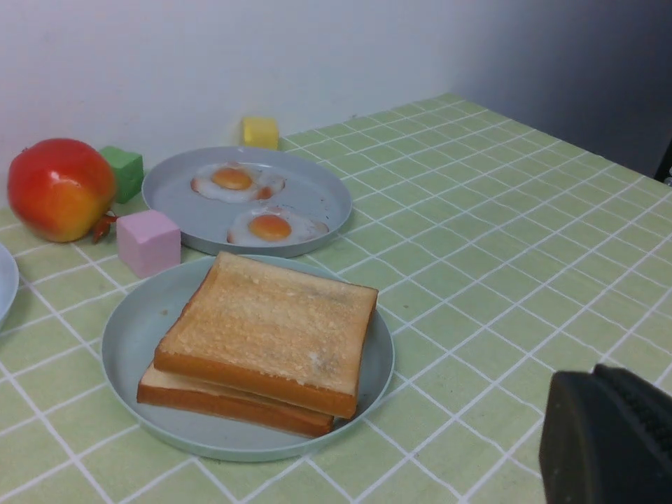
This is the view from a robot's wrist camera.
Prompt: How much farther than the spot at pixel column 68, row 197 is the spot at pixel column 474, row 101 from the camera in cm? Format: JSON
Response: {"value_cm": 56.1}

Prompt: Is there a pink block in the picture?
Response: Yes, there is.

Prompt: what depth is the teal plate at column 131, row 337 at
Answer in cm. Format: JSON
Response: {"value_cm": 41.7}

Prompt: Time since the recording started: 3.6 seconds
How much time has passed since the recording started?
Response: It has been 3.6 seconds since the recording started.

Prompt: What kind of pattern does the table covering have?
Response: A grid of pale lines

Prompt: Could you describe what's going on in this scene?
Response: A table with a green checked covering is set with what looks like breakfast food, some of it on round grey plates. Nearby are a few colourful blocks and a red and yellow fruit-like object. Part of a dark gripper shows at the lower right corner.

